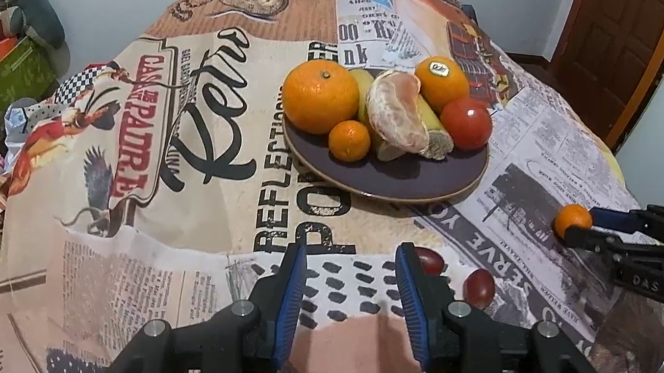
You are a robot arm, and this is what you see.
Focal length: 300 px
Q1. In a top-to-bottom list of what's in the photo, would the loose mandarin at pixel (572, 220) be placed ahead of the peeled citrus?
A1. no

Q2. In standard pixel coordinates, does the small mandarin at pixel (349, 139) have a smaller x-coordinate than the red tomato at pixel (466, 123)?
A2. yes

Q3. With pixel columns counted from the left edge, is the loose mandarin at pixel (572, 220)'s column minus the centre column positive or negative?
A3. positive

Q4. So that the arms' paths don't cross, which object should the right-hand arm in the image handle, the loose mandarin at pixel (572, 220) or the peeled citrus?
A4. the loose mandarin

